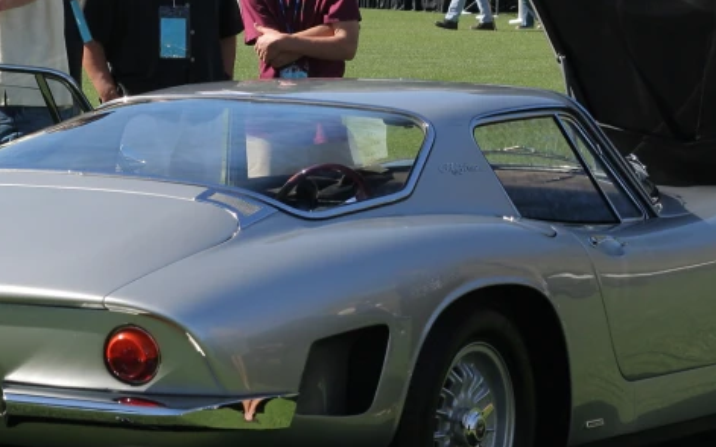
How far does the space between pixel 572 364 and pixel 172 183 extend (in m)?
1.12

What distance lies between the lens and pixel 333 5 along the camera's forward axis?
24.6 feet

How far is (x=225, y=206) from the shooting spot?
4.48 m

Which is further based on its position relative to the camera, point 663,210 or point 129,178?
point 663,210

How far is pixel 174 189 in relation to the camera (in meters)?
4.60

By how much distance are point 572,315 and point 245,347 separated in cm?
118

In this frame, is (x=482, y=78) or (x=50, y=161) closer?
(x=50, y=161)

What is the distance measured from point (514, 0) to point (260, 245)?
3121 centimetres

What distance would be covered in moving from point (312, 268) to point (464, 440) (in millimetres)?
670

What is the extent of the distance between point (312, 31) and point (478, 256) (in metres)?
2.96

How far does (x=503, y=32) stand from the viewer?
2799 cm

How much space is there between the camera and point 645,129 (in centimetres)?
701

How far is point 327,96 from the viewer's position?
516 cm

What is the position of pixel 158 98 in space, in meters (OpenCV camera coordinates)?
(-0.55, -0.35, 5.26)

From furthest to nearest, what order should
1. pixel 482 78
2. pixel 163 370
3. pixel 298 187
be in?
pixel 482 78 → pixel 298 187 → pixel 163 370

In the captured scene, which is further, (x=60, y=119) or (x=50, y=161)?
(x=60, y=119)

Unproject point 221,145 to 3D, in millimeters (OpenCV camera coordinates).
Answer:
(-353, -202, 4889)

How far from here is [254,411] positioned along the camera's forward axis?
3962 mm

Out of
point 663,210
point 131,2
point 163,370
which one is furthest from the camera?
point 131,2

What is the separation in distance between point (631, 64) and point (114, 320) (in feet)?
11.3

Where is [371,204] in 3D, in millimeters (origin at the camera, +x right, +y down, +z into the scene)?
(34, -47, 4672)

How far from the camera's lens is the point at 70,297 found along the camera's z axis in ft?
13.1

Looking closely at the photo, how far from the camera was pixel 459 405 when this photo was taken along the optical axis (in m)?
4.57
